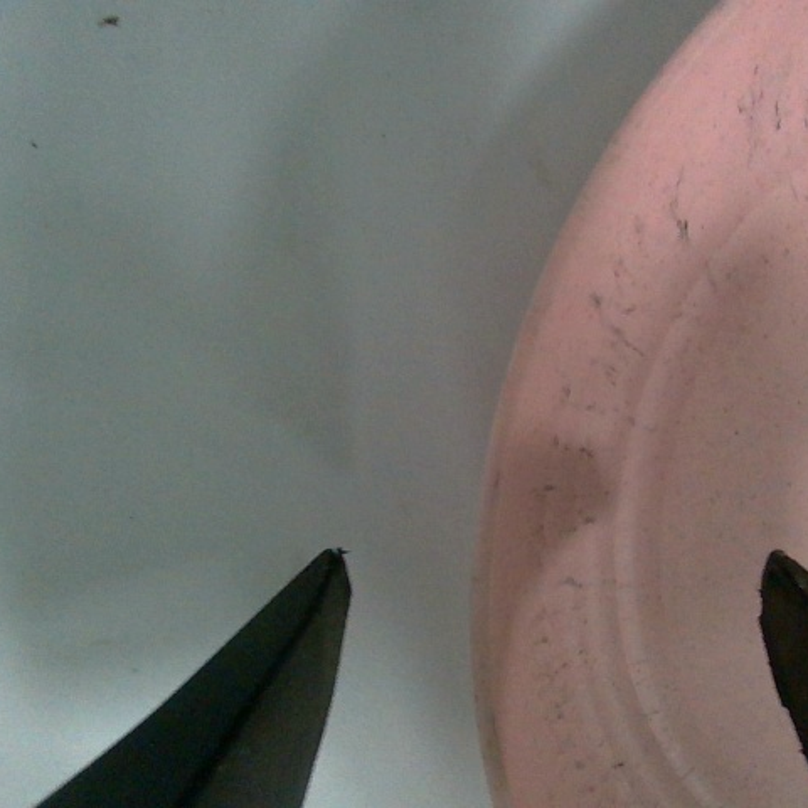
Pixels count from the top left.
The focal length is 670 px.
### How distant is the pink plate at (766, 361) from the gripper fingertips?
0.054 m

